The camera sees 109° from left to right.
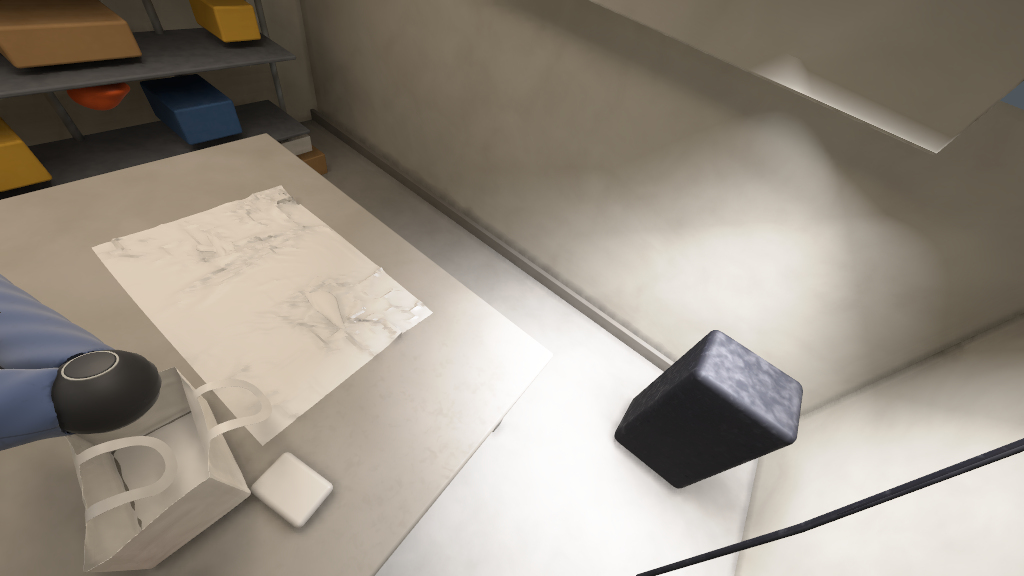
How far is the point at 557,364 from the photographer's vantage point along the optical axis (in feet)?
7.880

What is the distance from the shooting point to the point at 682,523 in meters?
1.944

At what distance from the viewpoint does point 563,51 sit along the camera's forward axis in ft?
6.294

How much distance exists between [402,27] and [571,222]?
1730 mm

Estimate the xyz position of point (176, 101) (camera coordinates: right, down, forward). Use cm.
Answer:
(-197.1, -109.6, 214.5)

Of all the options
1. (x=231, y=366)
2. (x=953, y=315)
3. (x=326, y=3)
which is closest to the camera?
(x=231, y=366)

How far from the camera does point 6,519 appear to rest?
850 millimetres

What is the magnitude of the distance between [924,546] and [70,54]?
3.938m

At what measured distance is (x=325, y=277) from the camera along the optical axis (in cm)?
147.5

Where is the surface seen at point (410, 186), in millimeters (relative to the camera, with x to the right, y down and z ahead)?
(-883, -883, 3176)

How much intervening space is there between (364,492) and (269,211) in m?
1.272

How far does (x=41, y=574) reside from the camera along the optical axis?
2.655 feet

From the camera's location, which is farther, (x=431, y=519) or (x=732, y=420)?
(x=431, y=519)

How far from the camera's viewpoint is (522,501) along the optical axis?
72.31 inches

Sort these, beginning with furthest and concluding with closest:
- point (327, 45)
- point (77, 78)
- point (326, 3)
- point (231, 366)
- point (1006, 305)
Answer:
point (327, 45) > point (326, 3) > point (77, 78) > point (1006, 305) > point (231, 366)

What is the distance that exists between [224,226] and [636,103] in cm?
197.3

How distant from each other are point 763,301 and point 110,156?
3.778 metres

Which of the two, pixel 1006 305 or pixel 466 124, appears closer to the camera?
pixel 1006 305

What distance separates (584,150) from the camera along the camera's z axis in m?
2.137

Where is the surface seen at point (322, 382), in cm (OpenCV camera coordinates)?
(-62.9, 31.4, 121.2)

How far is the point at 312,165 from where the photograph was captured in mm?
2938

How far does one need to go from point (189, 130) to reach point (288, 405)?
2094 millimetres
